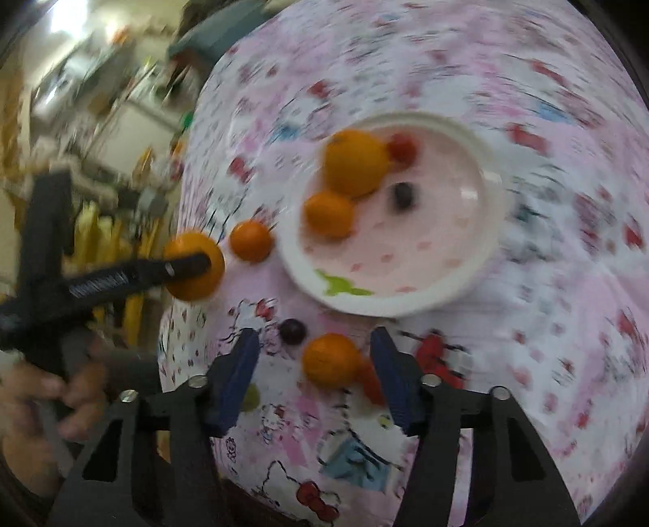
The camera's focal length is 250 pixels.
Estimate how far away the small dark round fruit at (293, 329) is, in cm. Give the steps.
Real span ≈ 2.3 cm
Edge pixels: (293, 318), (293, 345)
Apparent span = 345 - 318 = 27 px
Depth = focal length × real span / apparent span = 250 × 2.3 / 27 = 21.3 cm
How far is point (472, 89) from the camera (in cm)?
17.8
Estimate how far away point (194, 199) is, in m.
0.393
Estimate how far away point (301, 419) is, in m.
0.177
